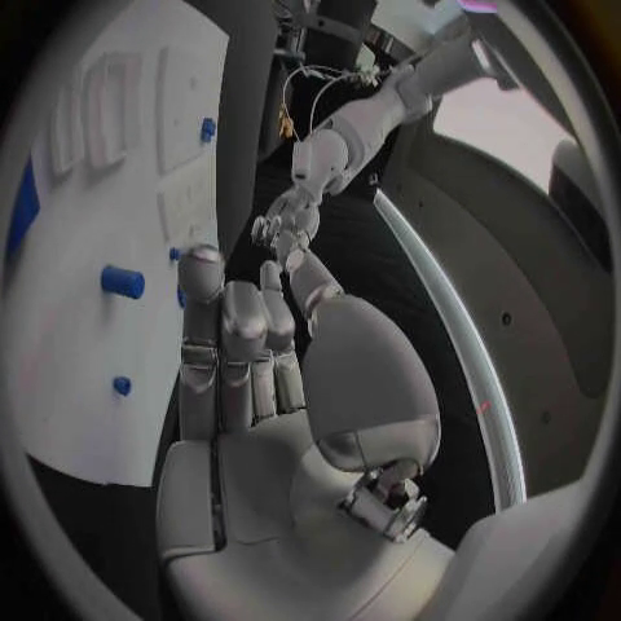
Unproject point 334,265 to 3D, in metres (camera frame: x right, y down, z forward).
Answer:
(0.206, -0.254, 1.264)

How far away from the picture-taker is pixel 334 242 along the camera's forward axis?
1.447m

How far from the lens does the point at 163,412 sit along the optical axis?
0.193 m

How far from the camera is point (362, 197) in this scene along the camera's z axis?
94.05 inches

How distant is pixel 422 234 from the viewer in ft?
5.148

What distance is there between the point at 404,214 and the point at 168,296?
2.328m

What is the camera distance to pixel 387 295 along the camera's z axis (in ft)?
4.123

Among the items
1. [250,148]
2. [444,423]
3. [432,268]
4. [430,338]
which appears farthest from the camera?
[432,268]

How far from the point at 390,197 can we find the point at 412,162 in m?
0.517

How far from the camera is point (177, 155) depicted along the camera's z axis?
14.3cm

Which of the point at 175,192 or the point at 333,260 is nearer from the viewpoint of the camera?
the point at 175,192

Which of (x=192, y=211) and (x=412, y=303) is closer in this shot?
(x=192, y=211)

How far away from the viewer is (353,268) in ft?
4.305

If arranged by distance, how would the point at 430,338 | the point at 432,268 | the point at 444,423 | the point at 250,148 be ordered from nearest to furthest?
the point at 250,148 < the point at 444,423 < the point at 430,338 < the point at 432,268

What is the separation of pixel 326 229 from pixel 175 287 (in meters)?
1.466

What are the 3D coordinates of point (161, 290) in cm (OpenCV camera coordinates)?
(-19.2, -1.9, 18.2)

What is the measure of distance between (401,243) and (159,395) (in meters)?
2.305

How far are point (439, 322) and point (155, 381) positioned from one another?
175.8 centimetres

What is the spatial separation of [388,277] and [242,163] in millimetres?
1334

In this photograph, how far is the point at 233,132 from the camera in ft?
0.970

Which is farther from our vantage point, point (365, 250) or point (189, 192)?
point (365, 250)

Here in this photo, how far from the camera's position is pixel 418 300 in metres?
1.351

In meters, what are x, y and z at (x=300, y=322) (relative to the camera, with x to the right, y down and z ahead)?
(-0.029, 0.057, 0.885)
